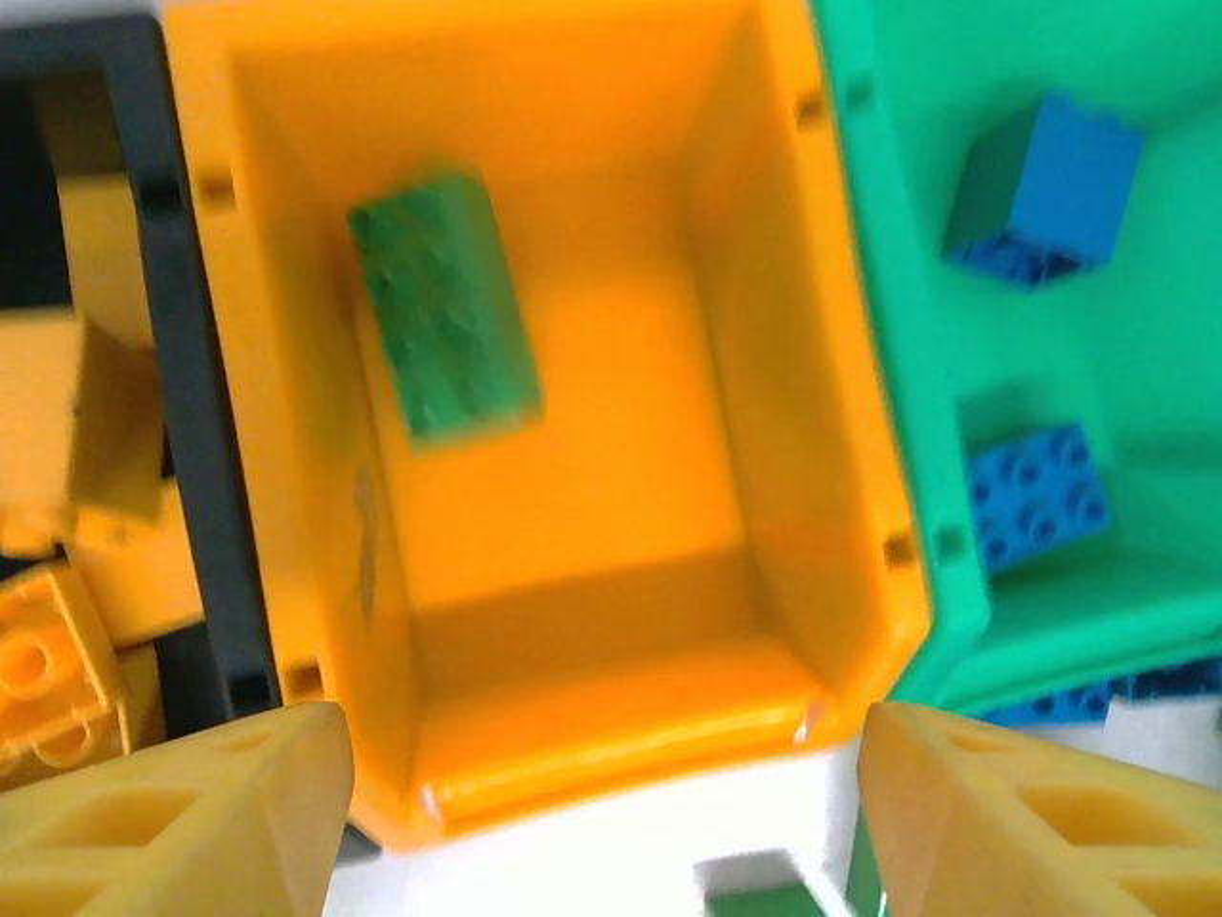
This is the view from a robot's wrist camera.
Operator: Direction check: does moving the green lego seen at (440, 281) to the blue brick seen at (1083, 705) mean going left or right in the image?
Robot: right
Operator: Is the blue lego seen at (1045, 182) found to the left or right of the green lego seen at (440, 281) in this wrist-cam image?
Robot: right
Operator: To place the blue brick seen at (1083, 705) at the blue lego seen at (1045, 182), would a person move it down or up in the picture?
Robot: up
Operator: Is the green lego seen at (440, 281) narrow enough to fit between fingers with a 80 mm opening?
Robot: yes
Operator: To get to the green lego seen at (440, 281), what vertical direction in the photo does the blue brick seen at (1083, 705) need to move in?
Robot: up
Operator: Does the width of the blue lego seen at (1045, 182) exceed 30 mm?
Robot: yes
